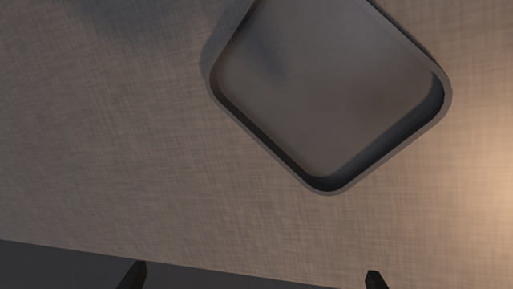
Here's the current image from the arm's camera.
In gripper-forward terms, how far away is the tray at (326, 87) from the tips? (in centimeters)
~11.5 centimeters
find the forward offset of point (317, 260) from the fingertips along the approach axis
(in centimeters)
~9.8 centimeters
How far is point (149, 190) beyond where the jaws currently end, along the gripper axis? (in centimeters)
~16.6 centimeters
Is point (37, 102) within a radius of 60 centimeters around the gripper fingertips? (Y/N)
Y
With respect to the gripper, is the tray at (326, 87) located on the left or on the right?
right
